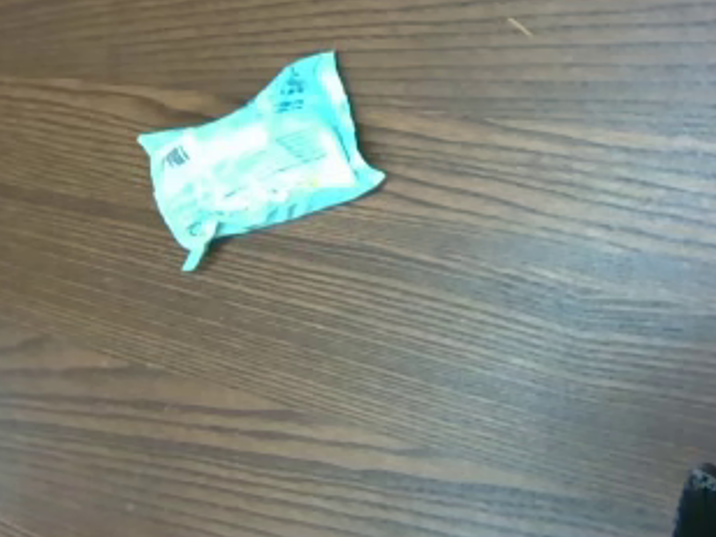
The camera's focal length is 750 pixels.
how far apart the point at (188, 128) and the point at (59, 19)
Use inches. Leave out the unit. 6.0
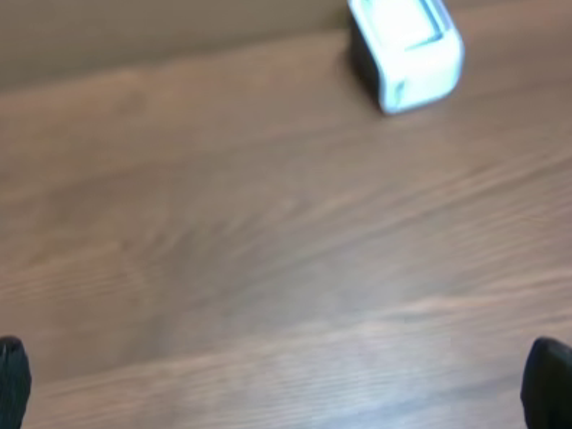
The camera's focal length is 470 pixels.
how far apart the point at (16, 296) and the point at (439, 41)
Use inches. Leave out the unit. 19.0
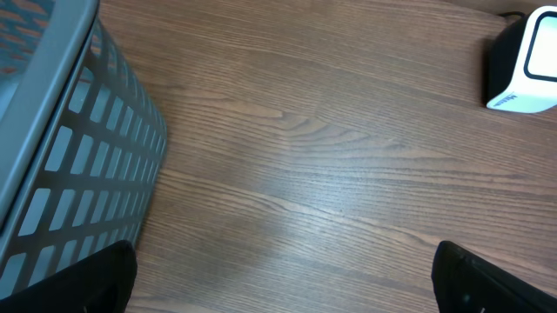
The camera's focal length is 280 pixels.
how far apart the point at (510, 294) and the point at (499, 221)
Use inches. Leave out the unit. 17.3
